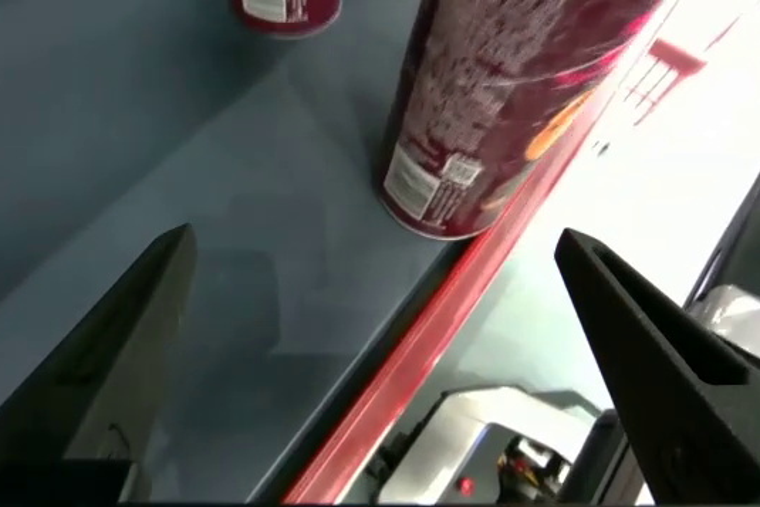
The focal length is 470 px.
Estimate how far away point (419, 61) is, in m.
0.16
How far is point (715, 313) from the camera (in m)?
0.37
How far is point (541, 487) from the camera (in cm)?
84.0
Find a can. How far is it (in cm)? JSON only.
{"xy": [507, 63], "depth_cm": 13.3}
